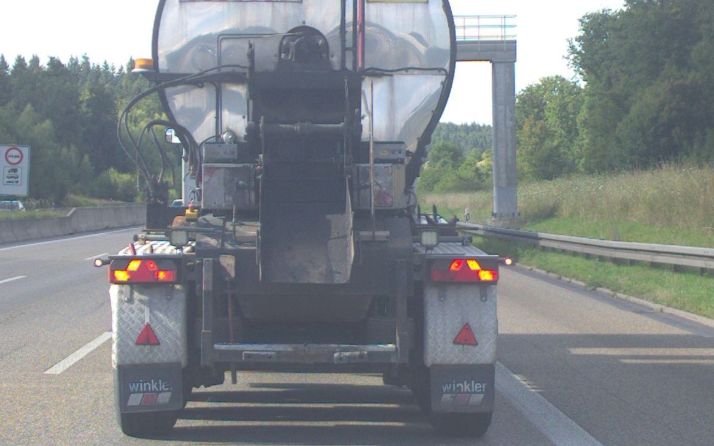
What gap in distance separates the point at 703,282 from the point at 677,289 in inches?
16.9

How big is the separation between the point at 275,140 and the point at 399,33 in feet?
3.58

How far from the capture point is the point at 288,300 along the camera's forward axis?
13039 mm

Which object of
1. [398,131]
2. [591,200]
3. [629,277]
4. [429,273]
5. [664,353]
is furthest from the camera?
[591,200]

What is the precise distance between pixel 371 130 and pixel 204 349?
1745 millimetres

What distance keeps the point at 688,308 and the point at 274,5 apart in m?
17.0

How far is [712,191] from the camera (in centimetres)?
5341

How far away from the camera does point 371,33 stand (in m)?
13.6

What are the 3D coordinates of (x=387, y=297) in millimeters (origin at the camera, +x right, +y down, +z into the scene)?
(189, 460, 13003)

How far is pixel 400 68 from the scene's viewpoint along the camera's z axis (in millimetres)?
13737

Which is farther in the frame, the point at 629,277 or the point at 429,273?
the point at 629,277

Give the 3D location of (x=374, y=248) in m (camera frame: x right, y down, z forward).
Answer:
(0.11, 0.16, 12.92)

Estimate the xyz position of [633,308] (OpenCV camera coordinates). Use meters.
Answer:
(3.97, 1.23, 30.24)

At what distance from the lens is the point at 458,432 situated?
13282 mm

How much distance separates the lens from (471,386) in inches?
509

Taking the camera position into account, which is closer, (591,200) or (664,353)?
(664,353)

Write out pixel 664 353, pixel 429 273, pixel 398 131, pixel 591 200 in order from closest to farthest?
pixel 429 273, pixel 398 131, pixel 664 353, pixel 591 200

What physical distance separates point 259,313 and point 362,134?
1327 millimetres

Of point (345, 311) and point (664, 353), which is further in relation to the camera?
point (664, 353)

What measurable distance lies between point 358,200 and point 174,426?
185 centimetres

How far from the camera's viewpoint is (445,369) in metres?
13.0

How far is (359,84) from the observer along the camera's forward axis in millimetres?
13387

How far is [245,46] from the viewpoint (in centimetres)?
1365
